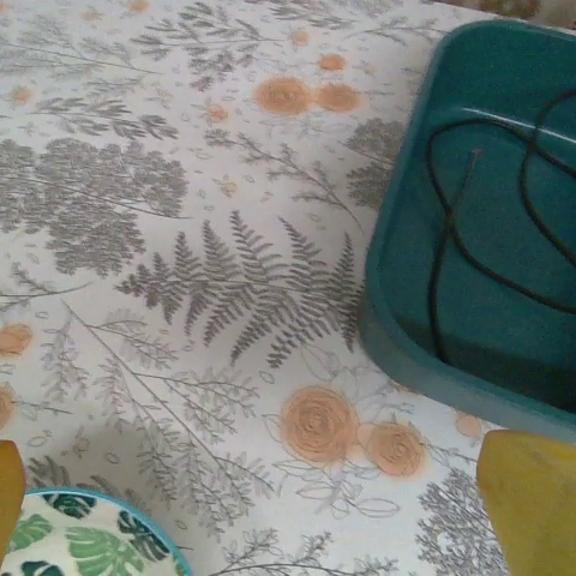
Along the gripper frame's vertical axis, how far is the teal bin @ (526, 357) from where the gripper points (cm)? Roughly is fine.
8 down
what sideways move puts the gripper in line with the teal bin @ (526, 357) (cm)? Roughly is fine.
16 right
